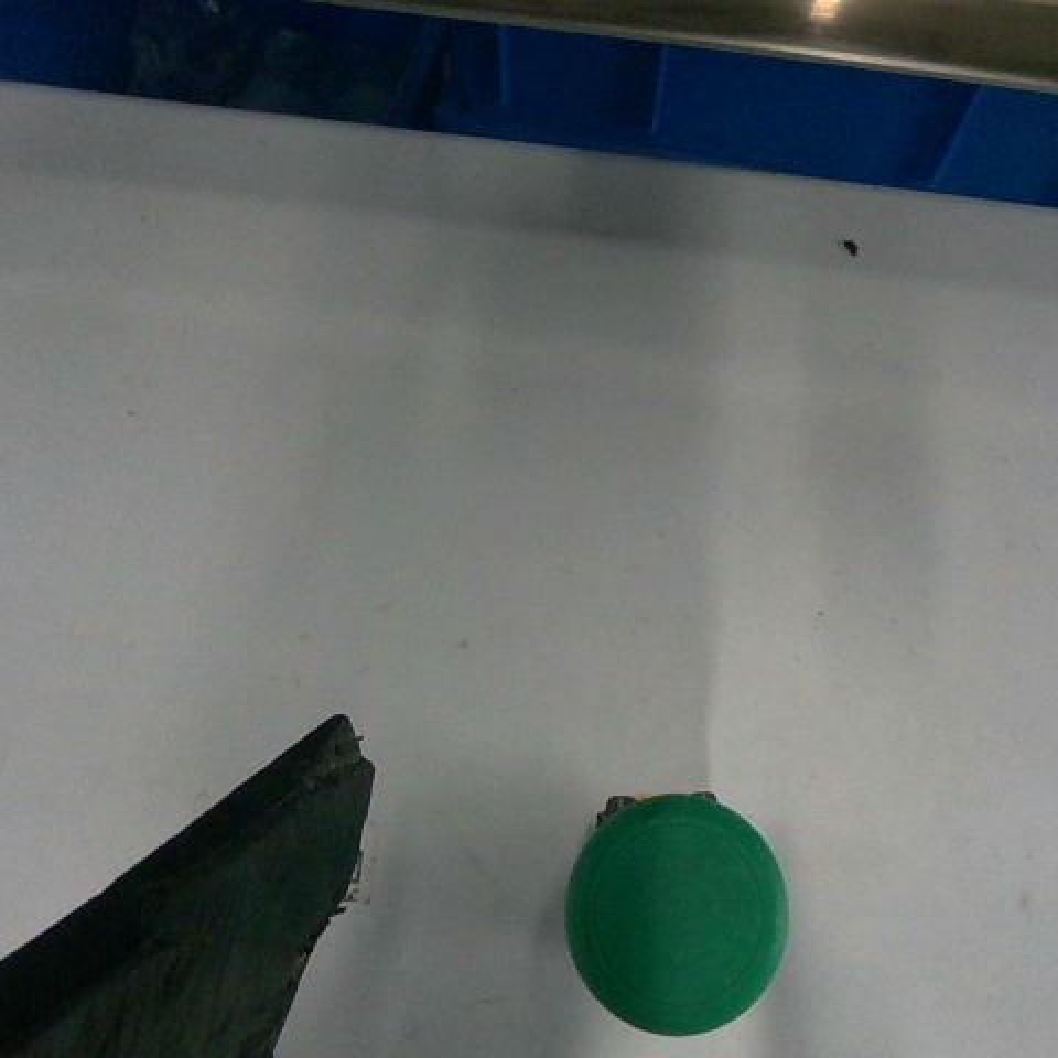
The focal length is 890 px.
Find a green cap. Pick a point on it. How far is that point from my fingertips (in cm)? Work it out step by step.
Where the fingertips would meet: at (728, 742), depth ≈ 10.1 cm
Green cap: at (677, 913), depth ≈ 14.5 cm
Ahead = object depth − fingertip depth = 14.5 − 10.1 = 4.4 cm
Right of the fingertips ≈ -0.4 cm
Down from the fingertips ≈ 3.8 cm
Total distance = √(ahead² + right² + down²) = √(4.4² + (-0.4)² + 3.8²) = 5.8 cm
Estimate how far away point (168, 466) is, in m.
0.250
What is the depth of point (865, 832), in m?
0.223
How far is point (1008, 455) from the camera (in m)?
0.262
